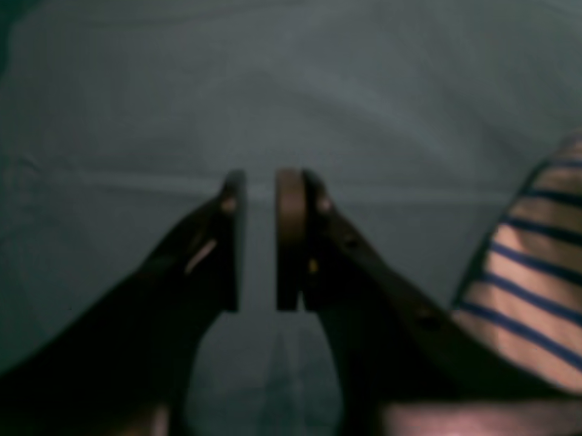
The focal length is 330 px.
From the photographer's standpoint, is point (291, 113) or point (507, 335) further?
point (291, 113)

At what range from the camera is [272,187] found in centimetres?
19.8

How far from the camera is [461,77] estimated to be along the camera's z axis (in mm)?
202

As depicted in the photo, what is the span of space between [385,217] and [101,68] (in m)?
0.213

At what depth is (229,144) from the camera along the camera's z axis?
0.670 feet

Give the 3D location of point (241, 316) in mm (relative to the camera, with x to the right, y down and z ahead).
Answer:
(-29, 57, 188)

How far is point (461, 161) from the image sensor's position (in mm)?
194

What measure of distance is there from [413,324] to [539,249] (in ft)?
0.459

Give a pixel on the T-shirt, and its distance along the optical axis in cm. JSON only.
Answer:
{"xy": [568, 255], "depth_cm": 15.6}

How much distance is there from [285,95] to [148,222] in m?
0.116

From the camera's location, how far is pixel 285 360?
7.20 inches

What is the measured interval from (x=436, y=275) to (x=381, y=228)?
3.9 centimetres

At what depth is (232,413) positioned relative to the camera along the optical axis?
0.591ft

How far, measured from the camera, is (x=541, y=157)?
0.628 ft

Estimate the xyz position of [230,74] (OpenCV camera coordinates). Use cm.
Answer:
(-3.9, -9.3, 21.2)

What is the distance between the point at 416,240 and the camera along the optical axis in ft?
0.619
